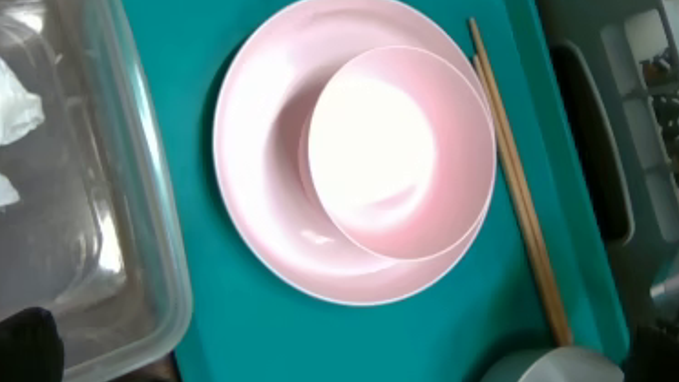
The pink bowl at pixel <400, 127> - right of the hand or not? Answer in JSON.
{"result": true}
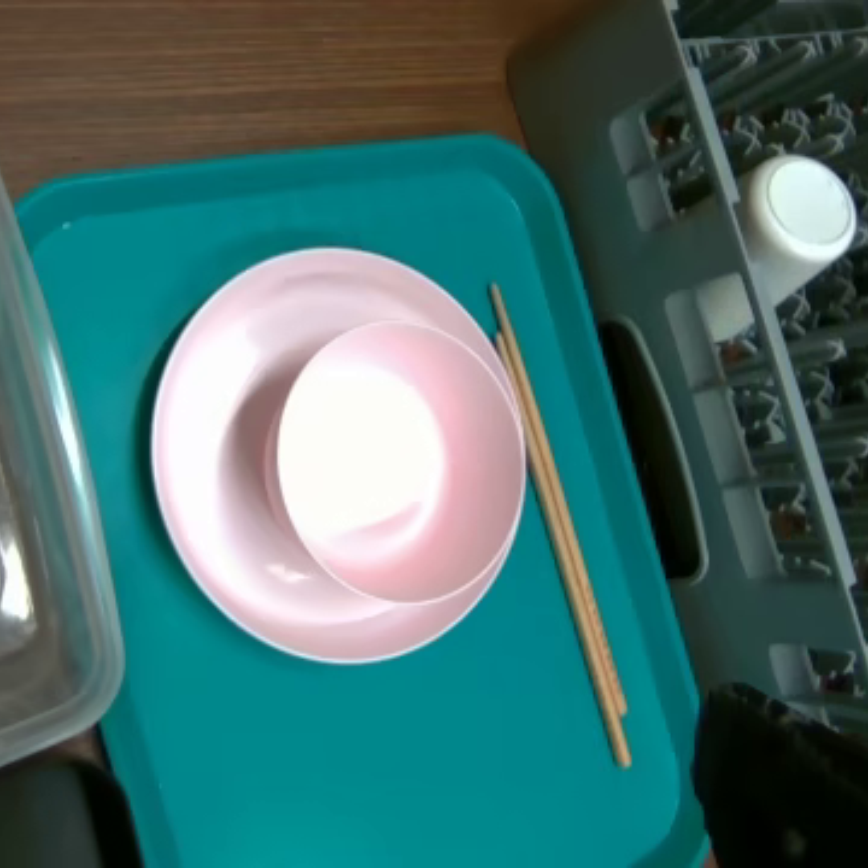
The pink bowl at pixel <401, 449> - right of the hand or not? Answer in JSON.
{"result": true}
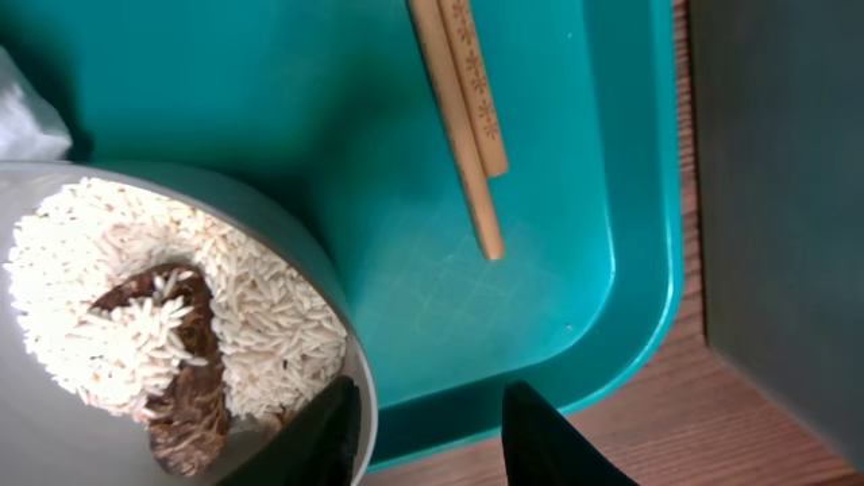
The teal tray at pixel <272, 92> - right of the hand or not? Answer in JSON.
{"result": false}
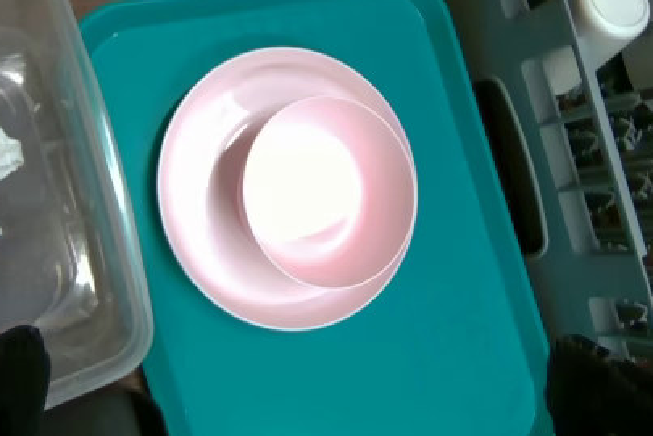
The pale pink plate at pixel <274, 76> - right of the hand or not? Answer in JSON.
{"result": false}
